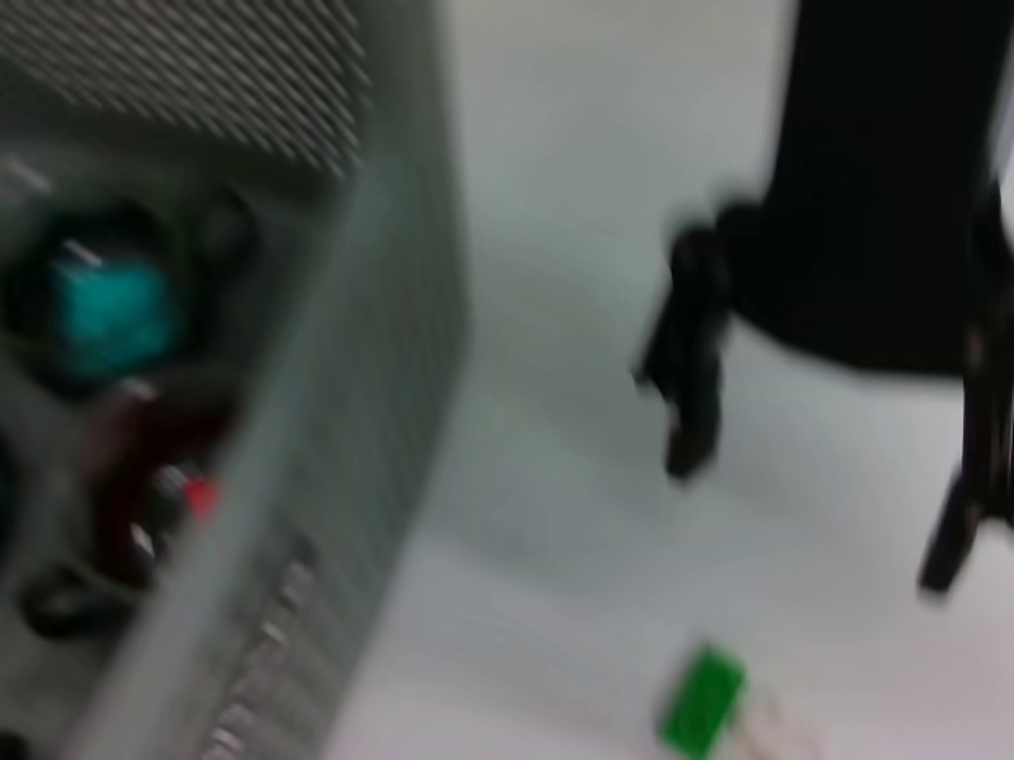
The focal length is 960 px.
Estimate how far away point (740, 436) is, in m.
0.35
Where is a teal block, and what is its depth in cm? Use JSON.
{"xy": [108, 309], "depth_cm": 35.5}
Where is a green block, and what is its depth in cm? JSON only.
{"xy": [701, 700], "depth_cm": 30.7}
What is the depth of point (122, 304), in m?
0.36
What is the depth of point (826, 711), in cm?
31.0
